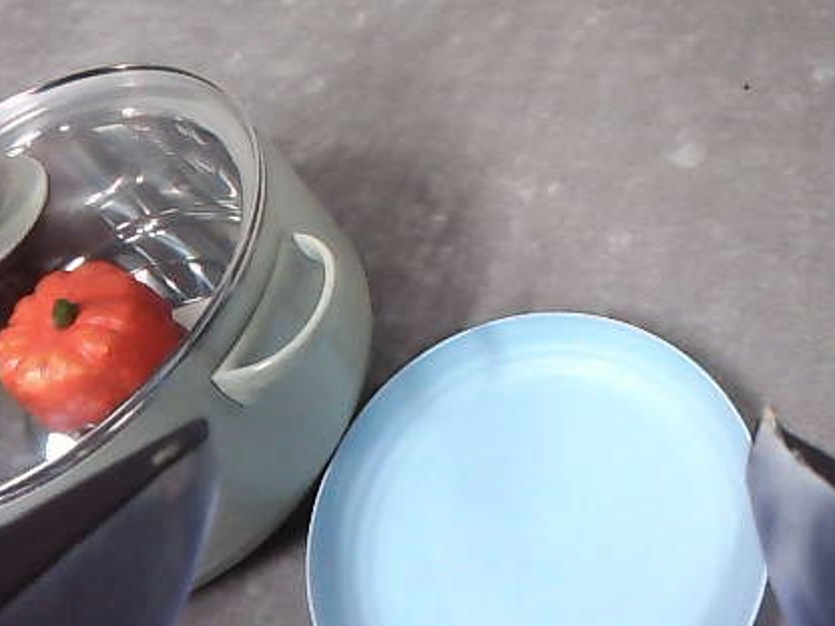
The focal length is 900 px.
Q: Homework: in the wrist camera image, how far above or below the gripper axis is the blue plate located at (532, 516)?
A: down by 17.8 centimetres
Q: How close are the fingertips to the pumpkin located at (87, 340), distance-wise?
A: 32.7 centimetres
Q: can u tell if the lid located at (149, 155) is left or right of gripper
A: left
Q: Compared with the jaws, is the blue plate located at (532, 516) on the left or the right?
A: right
